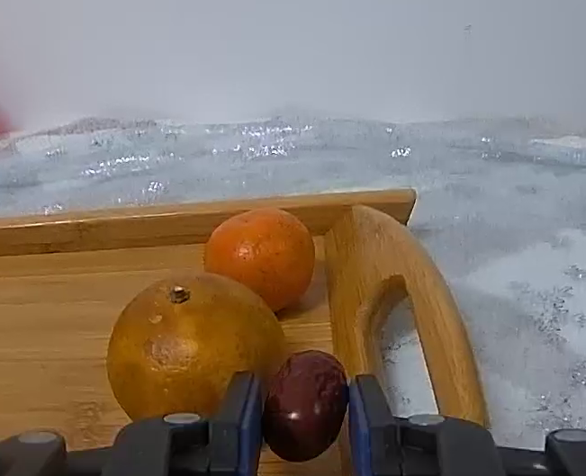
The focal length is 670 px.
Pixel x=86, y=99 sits 62.5 cm from the camera.
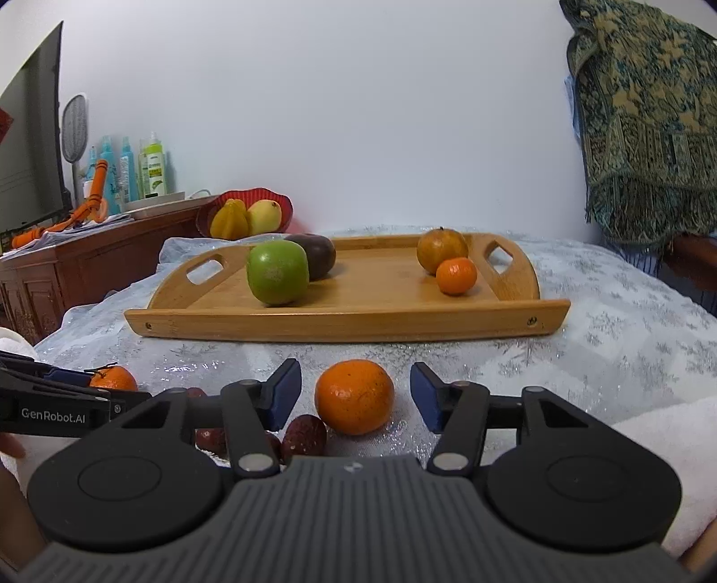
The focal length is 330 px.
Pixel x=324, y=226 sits 81.5 cm from the camera.
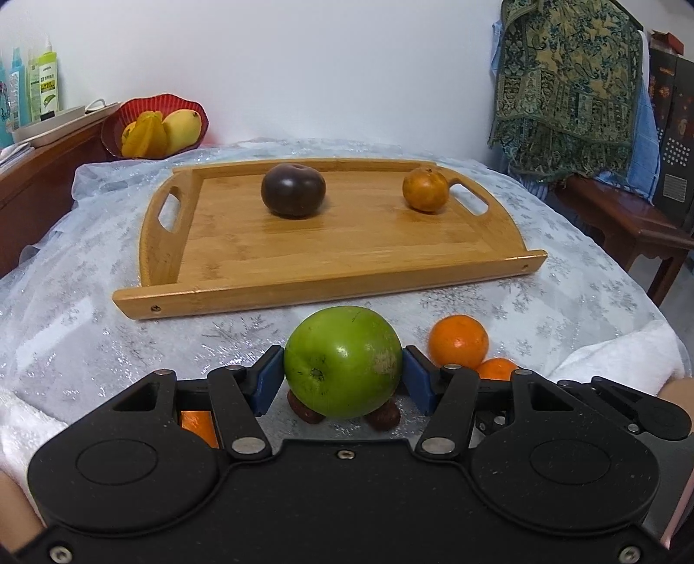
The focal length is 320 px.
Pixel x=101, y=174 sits 36.5 cm from the camera.
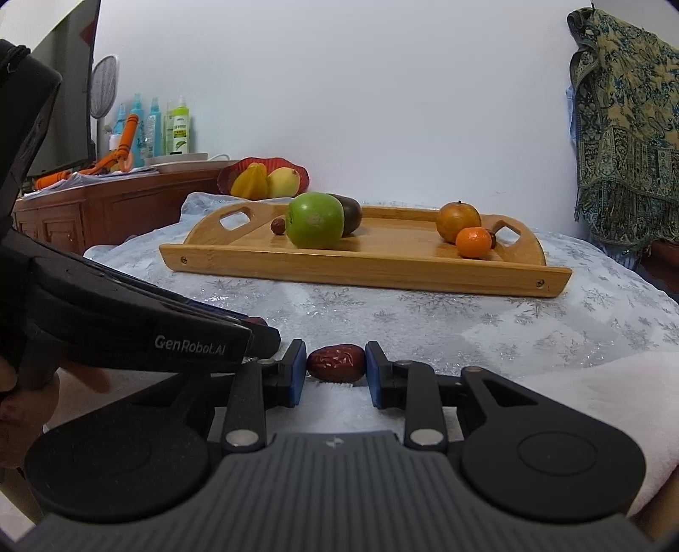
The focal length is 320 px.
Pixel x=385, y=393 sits 9.6 cm from the camera.
